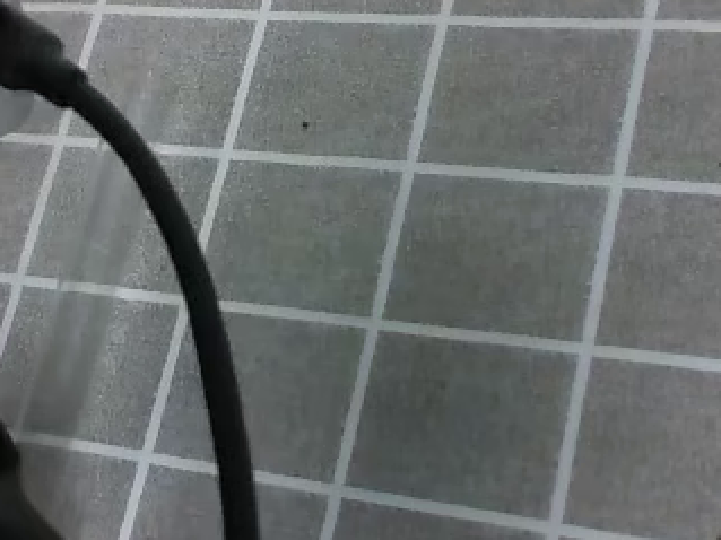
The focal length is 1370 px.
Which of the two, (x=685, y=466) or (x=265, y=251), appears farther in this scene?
(x=265, y=251)

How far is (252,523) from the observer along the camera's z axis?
0.974 ft

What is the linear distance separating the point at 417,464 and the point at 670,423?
2.08 inches

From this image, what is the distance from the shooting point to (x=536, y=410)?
0.290 m

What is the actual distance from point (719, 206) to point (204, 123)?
0.125 m

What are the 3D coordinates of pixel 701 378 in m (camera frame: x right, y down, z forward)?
(0.069, 0.022, 0.283)

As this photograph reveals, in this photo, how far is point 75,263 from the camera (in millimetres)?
337

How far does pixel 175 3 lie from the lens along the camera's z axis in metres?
0.358

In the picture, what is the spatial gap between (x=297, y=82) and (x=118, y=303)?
0.070 metres

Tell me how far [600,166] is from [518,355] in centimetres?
4.7

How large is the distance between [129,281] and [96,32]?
7.3 centimetres

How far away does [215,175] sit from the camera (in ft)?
1.100

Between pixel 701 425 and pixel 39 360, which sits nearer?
pixel 701 425

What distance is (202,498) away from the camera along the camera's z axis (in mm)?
304

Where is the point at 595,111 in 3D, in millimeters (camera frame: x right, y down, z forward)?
(52, -35, 312)

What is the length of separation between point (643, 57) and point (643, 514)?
0.103 meters

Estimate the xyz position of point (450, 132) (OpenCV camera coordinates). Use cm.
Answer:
(2.1, -3.2, 32.1)

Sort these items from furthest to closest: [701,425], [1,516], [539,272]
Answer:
[539,272], [701,425], [1,516]

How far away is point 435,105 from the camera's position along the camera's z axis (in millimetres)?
325

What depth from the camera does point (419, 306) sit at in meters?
0.307

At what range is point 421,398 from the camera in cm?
29.9

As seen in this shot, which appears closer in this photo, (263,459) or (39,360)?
(263,459)

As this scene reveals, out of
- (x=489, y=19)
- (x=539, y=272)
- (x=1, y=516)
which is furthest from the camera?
(x=489, y=19)
